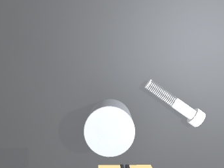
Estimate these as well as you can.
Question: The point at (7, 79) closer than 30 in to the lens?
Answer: yes

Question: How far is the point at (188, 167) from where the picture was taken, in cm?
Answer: 31.4 cm

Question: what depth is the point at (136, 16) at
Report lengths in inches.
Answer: 12.0 in

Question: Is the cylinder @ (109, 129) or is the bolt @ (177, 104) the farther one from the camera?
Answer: the bolt

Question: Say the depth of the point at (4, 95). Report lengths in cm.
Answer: 31.1 cm

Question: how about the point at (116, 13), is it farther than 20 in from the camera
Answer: no

